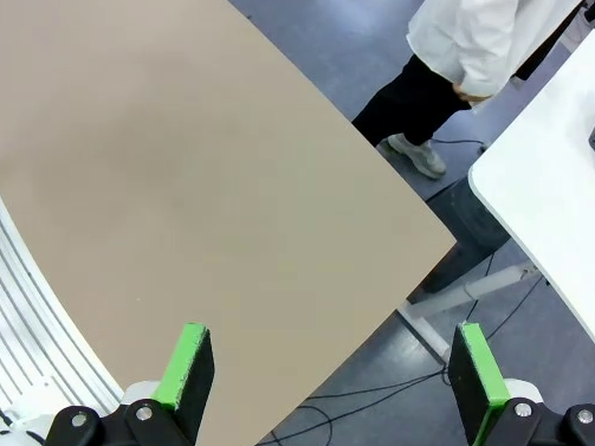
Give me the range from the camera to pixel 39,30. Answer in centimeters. 72.8 centimeters.
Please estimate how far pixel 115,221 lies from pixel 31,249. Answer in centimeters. 14.9 centimeters.
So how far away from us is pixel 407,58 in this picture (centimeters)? 216.6 centimeters.
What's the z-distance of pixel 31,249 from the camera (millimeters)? 590 millimeters.
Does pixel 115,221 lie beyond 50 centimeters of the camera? Yes.
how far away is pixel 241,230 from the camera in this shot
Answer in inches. 26.8 inches.
